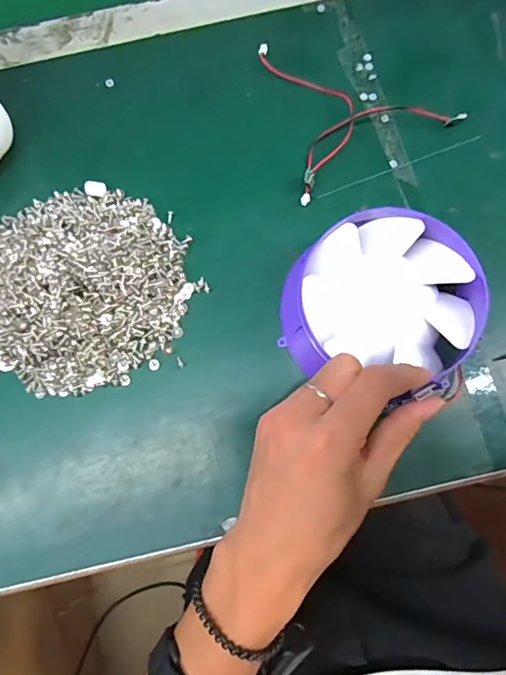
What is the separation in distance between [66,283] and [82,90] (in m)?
0.17

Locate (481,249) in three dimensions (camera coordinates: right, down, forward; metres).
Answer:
(0.167, -0.064, 0.357)

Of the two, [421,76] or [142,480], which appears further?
[421,76]

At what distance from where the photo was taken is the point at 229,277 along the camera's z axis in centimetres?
34.2

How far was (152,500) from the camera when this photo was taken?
30.2 centimetres

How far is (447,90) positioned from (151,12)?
0.25 m

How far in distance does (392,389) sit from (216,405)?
124mm

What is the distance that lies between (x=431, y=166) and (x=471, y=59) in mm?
104

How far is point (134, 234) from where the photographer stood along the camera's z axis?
0.33m

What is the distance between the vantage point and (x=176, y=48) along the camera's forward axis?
0.38 m

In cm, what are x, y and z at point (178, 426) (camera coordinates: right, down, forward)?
(-5.2, 6.1, 31.7)

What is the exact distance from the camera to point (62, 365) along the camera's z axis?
1.042 feet

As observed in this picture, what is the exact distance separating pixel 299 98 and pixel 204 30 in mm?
101

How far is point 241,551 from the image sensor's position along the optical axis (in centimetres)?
27.0

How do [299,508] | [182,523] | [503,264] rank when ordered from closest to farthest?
1. [299,508]
2. [182,523]
3. [503,264]

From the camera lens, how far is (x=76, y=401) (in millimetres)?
320

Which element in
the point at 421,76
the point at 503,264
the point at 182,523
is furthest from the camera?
the point at 421,76

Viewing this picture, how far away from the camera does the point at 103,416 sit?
31.8 centimetres

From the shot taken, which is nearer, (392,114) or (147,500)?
(147,500)

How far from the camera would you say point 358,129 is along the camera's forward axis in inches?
14.47

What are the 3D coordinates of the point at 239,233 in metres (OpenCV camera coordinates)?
(-0.011, -0.077, 0.349)

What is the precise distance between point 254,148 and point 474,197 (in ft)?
0.56

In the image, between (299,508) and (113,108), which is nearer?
(299,508)
